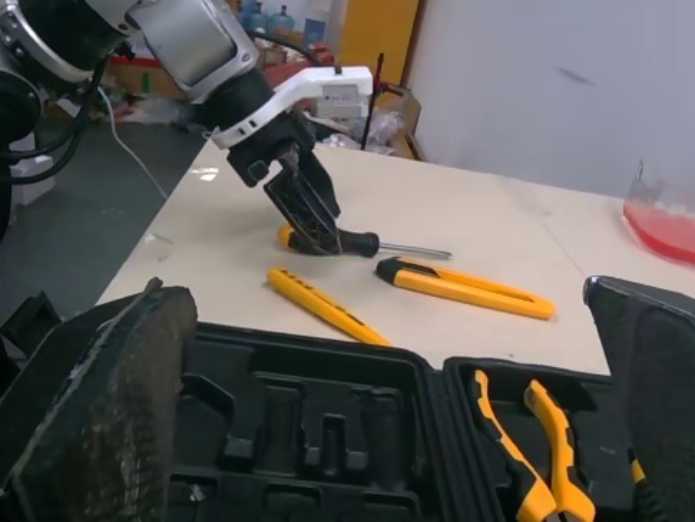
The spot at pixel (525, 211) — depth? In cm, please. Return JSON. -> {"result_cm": 65.7}
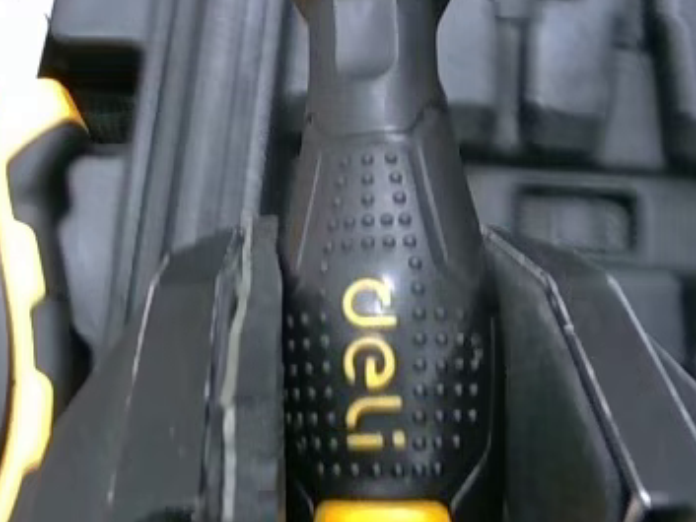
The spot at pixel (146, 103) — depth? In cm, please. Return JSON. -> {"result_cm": 13.2}
